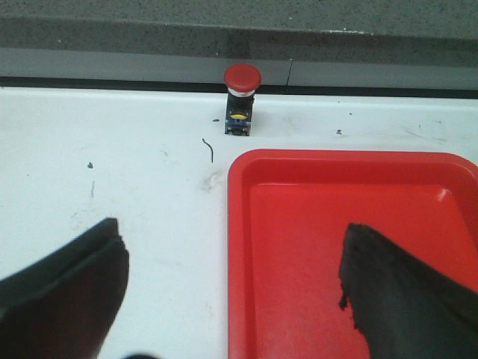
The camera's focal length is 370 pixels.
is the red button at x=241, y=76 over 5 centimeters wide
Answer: No.
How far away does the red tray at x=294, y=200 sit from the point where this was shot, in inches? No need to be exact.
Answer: I'd say 15 inches.
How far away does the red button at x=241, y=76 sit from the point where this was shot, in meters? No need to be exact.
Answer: Roughly 0.37 meters.
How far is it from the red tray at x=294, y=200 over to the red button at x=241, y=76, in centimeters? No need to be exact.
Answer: Estimated: 14 centimeters.
